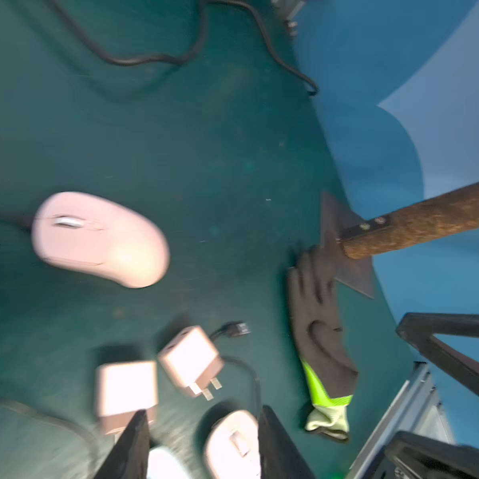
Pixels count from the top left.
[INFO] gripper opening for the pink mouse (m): 0.058
